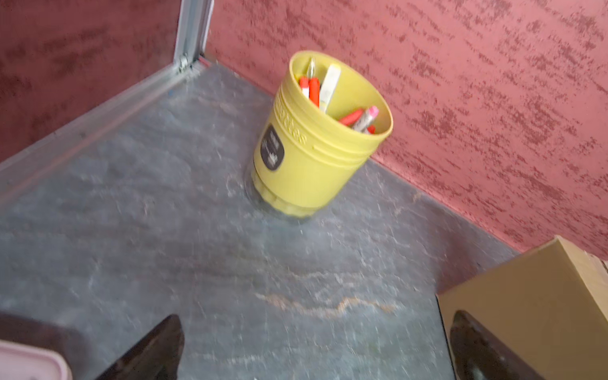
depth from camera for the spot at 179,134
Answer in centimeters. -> Around 34.1 centimetres
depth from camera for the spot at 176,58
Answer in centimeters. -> Around 47.1 centimetres
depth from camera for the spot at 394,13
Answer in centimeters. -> Around 37.1 centimetres
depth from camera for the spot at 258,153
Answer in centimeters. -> Around 29.1 centimetres
